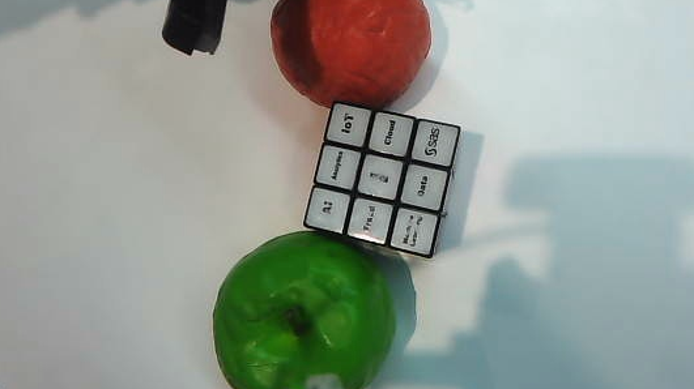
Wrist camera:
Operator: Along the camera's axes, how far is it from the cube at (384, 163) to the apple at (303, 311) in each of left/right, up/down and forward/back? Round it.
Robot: 3 centimetres left, 6 centimetres down, 1 centimetre back
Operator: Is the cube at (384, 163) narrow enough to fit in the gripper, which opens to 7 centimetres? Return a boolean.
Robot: true
